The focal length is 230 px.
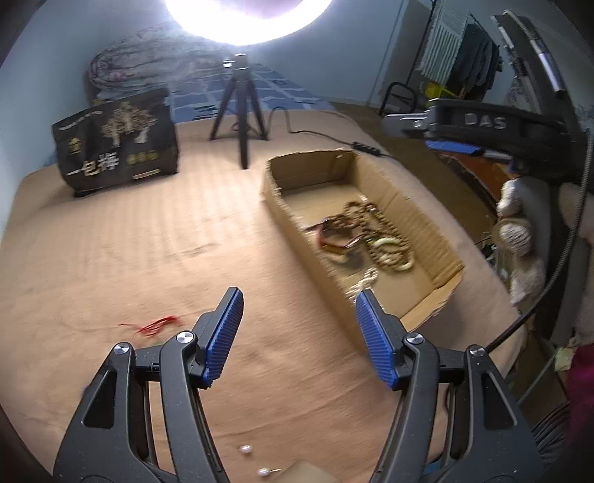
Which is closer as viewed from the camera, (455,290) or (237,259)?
(237,259)

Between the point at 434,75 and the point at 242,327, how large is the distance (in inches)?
88.66

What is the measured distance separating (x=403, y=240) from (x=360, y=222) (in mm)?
73

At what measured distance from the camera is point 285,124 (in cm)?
52.2

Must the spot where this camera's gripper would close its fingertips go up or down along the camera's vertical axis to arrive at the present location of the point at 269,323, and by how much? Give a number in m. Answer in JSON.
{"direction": "down", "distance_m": 0.055}

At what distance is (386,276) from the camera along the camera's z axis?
27.4 centimetres

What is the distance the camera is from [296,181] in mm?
341

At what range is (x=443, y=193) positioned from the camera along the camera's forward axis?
1.118m

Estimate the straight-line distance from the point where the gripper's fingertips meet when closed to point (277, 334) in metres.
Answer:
0.108

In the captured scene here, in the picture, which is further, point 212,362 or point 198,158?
point 198,158

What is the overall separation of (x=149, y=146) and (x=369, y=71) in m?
2.074

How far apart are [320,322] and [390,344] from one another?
16.3 centimetres

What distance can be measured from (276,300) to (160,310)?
12.8 centimetres

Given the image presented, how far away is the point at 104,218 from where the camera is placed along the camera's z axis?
0.254m

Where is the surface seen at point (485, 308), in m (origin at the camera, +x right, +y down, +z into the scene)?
(0.315, 0.123, 0.273)

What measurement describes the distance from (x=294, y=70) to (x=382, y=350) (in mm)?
1853

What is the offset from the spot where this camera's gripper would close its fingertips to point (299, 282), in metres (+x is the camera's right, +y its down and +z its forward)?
(0.002, 0.019, 0.125)

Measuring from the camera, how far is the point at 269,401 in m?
0.169

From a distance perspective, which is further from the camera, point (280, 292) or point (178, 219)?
point (178, 219)

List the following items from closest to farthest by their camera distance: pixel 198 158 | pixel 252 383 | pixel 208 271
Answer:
pixel 252 383
pixel 208 271
pixel 198 158

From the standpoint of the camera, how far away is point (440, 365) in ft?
0.206

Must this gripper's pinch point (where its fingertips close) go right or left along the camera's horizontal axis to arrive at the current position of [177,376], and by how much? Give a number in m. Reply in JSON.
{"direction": "left", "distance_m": 0.038}

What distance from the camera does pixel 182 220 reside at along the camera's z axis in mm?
282

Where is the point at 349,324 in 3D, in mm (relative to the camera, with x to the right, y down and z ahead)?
(51, 89, 210)

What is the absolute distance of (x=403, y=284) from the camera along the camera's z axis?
271 mm

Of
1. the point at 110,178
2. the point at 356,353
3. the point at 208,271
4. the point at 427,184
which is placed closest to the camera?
the point at 356,353

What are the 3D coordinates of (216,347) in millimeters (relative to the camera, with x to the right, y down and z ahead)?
(-31, 43, 77)
